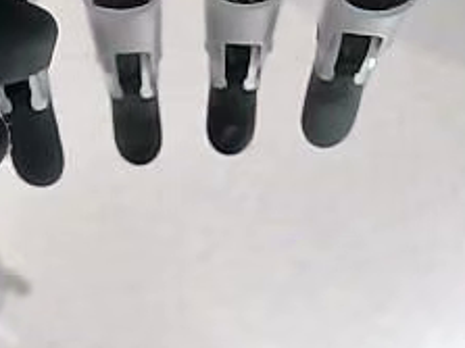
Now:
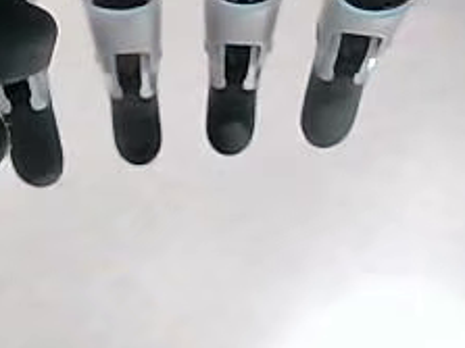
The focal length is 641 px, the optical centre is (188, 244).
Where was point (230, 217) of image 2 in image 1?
[365, 309]
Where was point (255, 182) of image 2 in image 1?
[394, 276]
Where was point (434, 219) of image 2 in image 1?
out of view
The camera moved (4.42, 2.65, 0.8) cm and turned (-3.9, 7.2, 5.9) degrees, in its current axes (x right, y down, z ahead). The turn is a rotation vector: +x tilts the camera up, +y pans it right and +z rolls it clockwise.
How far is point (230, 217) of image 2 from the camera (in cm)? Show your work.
Match in image 1: (365, 309)
Lens distortion: small
With the camera's turn undone = (365, 309) rotated by (3.9, -7.2, -5.9) degrees = (284, 250)
Shift in x = 284 - 230 = 54 px
Pixels from centre = 284 - 188 = 96 px
Depth = (focal length * move right - pixels from centre * move ahead) / shift = (641 * 4.42 - 96 * 0.8) / 54 = (2833.22 - 76.8) / 54 = 2756.42 / 54 = 51.0 cm
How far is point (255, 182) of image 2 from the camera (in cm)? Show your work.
Match in image 1: (394, 276)
Lens distortion: small
With the camera's turn undone = (394, 276) rotated by (3.9, -7.2, -5.9) degrees = (308, 215)
Shift in x = 308 - 255 = 53 px
Pixels from centre = 308 - 188 = 120 px
Depth = (focal length * move right - pixels from centre * move ahead) / shift = (641 * 4.42 - 120 * 0.8) / 53 = (2833.22 - 96) / 53 = 2737.22 / 53 = 51.6 cm
